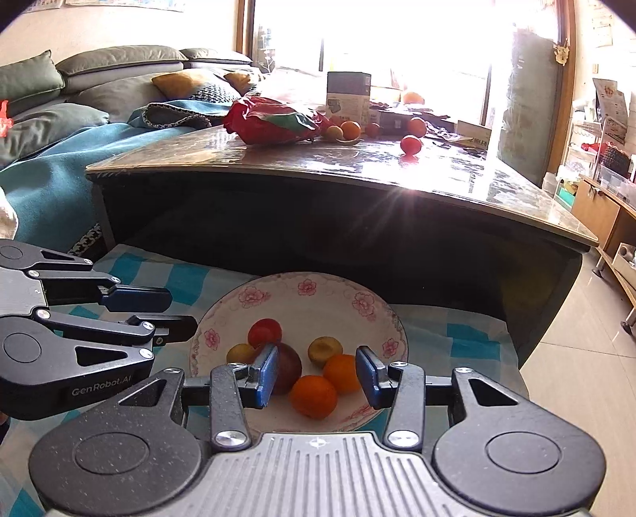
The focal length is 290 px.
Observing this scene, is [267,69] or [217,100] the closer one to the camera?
[217,100]

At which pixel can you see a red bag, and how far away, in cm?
[274, 123], 29.1 cm

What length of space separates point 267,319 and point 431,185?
0.591ft

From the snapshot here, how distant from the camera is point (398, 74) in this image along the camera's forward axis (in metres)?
1.914

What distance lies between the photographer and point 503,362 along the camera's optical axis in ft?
0.763

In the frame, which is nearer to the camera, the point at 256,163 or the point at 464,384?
the point at 464,384

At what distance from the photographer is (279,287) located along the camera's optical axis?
29.4cm

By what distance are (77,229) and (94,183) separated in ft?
0.235

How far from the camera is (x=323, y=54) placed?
6.339ft

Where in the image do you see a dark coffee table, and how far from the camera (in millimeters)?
(357, 179), 224 millimeters

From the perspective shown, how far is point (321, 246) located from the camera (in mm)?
284

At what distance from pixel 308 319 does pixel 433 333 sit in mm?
118

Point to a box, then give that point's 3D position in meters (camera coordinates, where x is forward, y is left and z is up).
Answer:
(348, 95), at (0.472, -0.055, 0.347)

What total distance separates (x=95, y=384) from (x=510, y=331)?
0.364 metres

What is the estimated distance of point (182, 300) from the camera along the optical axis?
307 mm

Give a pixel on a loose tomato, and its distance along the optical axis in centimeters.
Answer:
[410,143], 33.2 centimeters

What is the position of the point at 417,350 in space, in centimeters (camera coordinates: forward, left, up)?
(25.1, -9.0, -6.3)

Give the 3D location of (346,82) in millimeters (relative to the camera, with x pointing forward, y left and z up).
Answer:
(460, -52, 371)

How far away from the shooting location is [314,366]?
0.238 metres

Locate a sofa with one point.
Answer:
(80, 80)

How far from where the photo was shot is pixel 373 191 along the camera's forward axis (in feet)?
0.751

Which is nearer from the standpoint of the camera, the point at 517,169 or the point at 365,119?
the point at 365,119

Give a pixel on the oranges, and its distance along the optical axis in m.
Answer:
[313,395], 0.187 m
